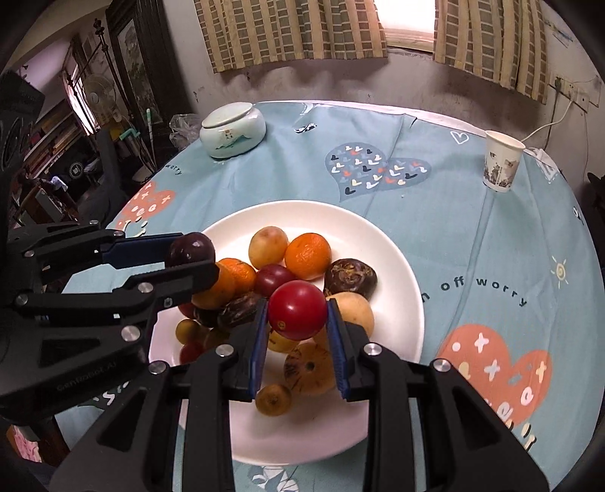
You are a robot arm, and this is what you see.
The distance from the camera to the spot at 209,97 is 117.6 centimeters.
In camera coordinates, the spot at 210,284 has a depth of 12.1 centimeters.
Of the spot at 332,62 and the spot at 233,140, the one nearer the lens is the spot at 233,140.
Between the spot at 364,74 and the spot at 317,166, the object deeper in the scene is the spot at 364,74.
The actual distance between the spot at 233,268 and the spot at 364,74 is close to 98.4 centimeters.
